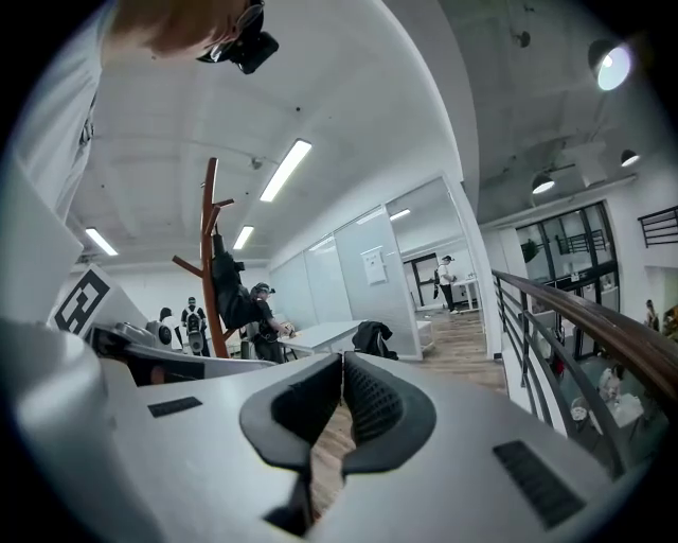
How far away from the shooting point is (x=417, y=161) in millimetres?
2084

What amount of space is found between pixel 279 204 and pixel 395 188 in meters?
3.064

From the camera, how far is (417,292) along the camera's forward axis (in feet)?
18.708

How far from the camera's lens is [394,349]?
2504 mm

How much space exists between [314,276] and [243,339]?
87.77 inches

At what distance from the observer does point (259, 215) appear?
13.946 ft

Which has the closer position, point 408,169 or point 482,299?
point 482,299

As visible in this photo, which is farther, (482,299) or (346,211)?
(346,211)

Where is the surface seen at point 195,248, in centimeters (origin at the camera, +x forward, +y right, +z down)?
(403.8, -465.8, -70.9)

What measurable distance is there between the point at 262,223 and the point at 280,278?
187.5 cm

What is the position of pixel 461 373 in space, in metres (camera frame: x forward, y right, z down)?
(1.497, 1.500, 1.284)

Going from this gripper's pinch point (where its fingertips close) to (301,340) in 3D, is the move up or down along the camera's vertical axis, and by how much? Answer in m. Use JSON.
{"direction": "down", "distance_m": 0.851}

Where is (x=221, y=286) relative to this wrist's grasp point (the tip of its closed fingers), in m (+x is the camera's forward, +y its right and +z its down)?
(0.273, -0.321, -0.009)

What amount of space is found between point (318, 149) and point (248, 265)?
4.591m

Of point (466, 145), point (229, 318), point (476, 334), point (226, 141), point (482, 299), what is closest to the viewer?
point (229, 318)

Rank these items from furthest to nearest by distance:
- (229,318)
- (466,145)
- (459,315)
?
(459,315) > (466,145) > (229,318)

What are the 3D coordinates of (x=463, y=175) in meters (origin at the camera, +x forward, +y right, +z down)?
(1.532, 1.540, -1.197)

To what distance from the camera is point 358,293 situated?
9.700 ft

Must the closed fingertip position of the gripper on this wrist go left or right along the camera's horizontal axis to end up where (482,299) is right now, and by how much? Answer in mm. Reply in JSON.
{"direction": "right", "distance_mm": 1799}

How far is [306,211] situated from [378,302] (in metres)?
2.914

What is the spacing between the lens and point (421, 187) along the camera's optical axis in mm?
2120

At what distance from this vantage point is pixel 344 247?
3150 millimetres

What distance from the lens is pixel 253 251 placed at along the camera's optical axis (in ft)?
17.740

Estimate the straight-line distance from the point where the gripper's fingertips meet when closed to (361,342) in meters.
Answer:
1.789

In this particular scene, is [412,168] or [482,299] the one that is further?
[412,168]

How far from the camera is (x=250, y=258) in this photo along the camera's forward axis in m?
5.305

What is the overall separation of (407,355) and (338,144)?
13.146ft
